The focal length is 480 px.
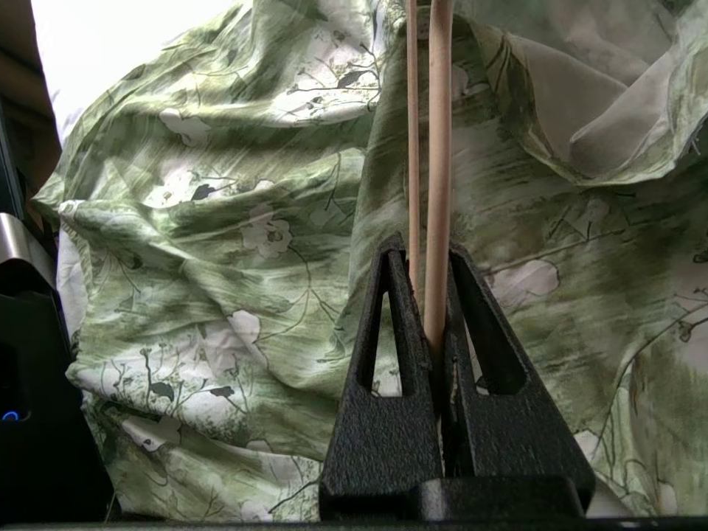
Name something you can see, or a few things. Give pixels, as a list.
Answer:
- hanger (436,147)

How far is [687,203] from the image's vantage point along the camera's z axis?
24.9 cm

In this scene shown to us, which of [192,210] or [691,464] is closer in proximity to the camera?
[691,464]

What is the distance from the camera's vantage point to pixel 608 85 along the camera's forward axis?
27.0cm

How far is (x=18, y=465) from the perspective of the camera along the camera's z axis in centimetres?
32.9

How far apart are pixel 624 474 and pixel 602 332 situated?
7.4 cm

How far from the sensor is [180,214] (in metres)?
0.37

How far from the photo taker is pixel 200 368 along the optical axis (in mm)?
360

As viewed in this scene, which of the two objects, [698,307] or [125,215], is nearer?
[698,307]

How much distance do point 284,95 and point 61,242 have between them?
274mm

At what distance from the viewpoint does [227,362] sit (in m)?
0.35

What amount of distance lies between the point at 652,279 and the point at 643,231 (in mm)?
28

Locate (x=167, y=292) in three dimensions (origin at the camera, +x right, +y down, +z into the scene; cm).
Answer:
(-14.5, 2.1, 37.8)

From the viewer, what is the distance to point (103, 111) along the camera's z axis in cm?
45.0

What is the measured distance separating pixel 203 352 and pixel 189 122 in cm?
18.9

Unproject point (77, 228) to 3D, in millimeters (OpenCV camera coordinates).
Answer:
(-241, -33, 426)

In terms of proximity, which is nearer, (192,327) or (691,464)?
(691,464)

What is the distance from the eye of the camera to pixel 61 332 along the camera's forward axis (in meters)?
0.43
